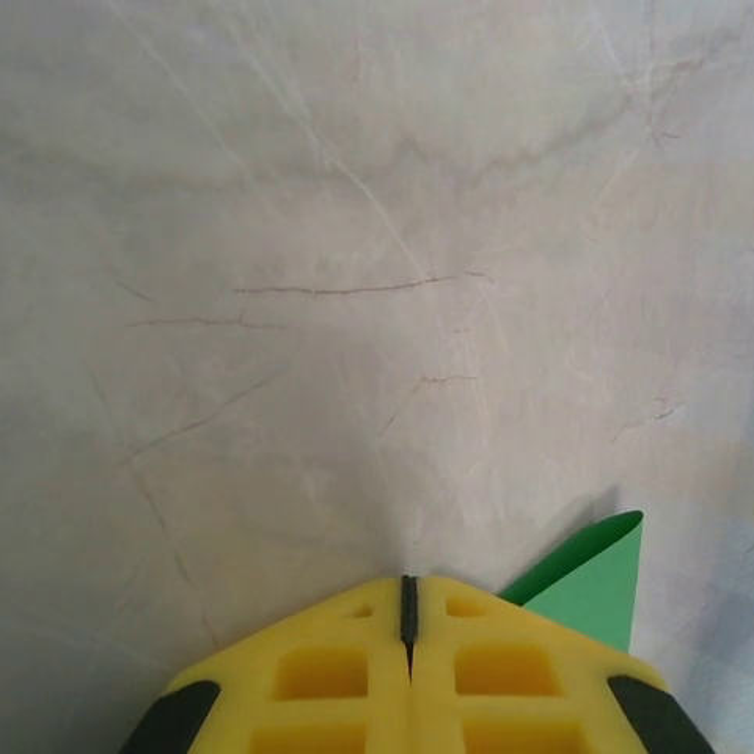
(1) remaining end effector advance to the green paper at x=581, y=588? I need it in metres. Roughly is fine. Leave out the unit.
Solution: 0.03
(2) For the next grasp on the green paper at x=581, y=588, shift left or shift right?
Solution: right
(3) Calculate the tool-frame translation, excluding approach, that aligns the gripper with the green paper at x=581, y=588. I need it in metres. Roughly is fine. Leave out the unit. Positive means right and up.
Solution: 0.04, -0.02
